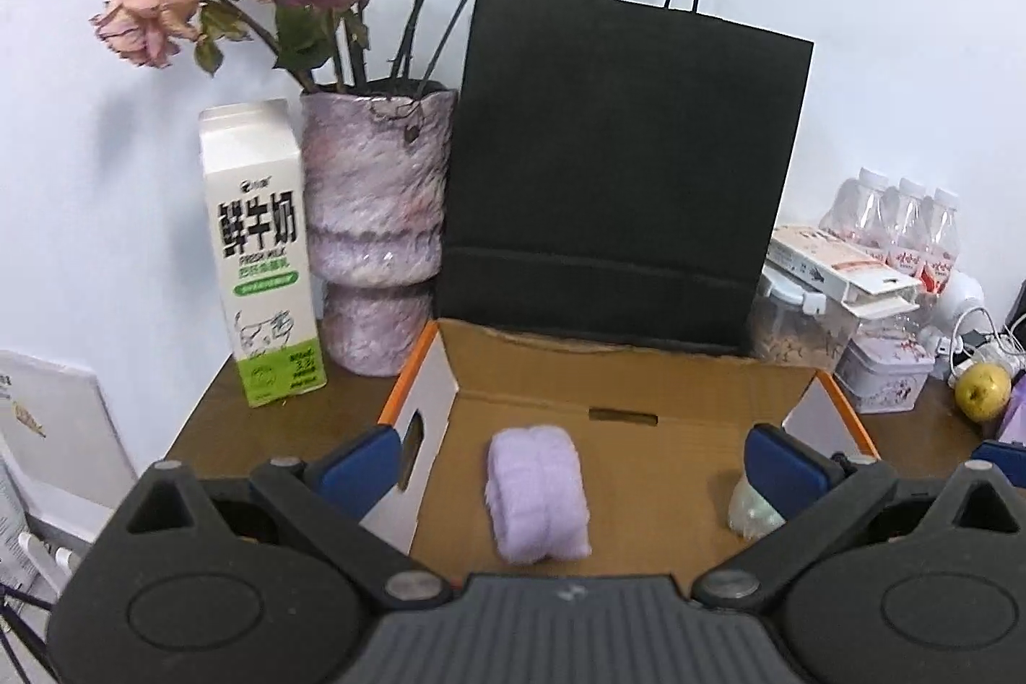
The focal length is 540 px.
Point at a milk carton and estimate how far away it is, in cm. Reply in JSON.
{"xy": [264, 256], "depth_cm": 34.1}
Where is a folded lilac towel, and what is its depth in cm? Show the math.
Position in the image: (538, 491)
Opposite edges: (485, 500), (584, 489)
Apparent span = sqrt((584 - 485)^2 + (500 - 489)^2) = 100 px
Physical span ≈ 6.2 cm
Distance from the camera = focal length * physical span / apparent span = 540 * 6.2 / 100 = 33.5 cm
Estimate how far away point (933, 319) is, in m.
0.565
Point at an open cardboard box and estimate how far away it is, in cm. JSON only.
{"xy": [629, 394], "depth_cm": 43.5}
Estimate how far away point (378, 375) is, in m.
0.443
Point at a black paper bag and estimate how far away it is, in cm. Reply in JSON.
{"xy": [622, 162], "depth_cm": 38.6}
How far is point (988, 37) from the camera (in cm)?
44.2
